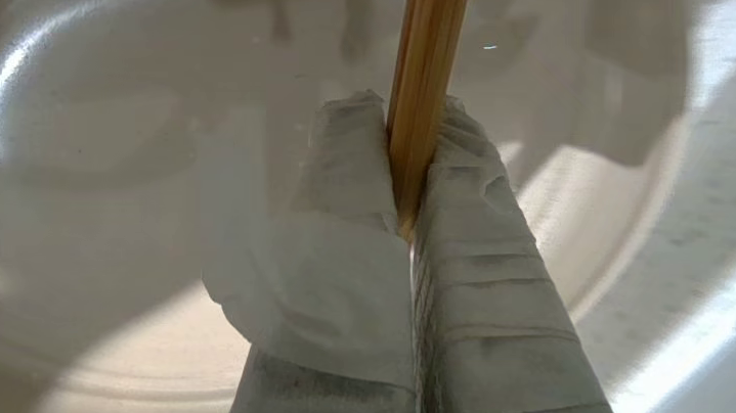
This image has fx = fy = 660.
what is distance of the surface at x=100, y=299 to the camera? 7 inches
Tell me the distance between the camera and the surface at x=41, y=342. 7 inches
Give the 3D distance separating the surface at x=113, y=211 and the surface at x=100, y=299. 1 inch
